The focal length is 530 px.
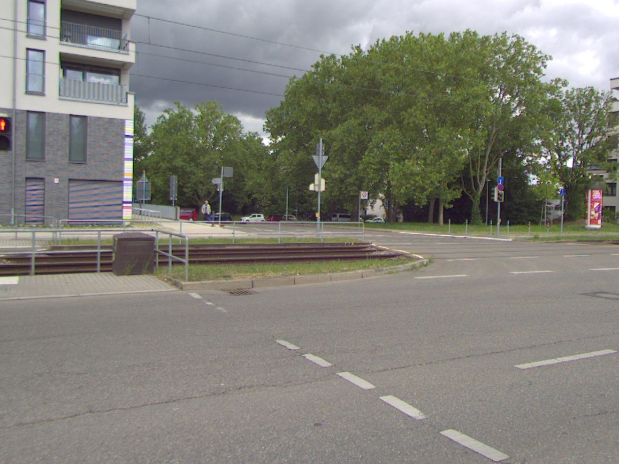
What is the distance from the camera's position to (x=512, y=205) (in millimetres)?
60026

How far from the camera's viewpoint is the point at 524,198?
59.7 m

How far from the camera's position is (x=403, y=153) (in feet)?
150

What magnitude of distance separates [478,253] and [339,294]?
1047cm

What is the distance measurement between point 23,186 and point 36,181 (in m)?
0.67

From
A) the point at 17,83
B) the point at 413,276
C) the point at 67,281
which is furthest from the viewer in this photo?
the point at 17,83

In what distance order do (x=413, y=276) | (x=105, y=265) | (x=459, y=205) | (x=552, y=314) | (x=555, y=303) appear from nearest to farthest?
(x=552, y=314)
(x=555, y=303)
(x=413, y=276)
(x=105, y=265)
(x=459, y=205)

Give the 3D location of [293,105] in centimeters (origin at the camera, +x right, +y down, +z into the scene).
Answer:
(-177, -1400, 6004)

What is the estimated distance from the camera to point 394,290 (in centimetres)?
954

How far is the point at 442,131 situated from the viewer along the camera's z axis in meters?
43.3

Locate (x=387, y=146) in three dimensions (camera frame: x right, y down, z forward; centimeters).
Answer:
(645, -684, 4321)

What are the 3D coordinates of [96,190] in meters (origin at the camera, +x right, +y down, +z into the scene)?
(-12.00, -2.31, 29.93)

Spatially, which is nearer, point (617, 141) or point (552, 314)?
point (552, 314)

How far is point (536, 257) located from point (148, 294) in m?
12.2

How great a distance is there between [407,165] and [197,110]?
145ft

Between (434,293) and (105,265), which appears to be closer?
(434,293)

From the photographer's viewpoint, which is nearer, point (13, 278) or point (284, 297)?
point (284, 297)

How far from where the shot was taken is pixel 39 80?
2804 cm

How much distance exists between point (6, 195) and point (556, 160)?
4975cm

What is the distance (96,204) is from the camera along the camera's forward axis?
98.0ft

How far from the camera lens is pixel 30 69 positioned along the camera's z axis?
2790cm

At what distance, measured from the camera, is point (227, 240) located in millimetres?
20214

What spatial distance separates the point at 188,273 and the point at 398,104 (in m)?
39.5
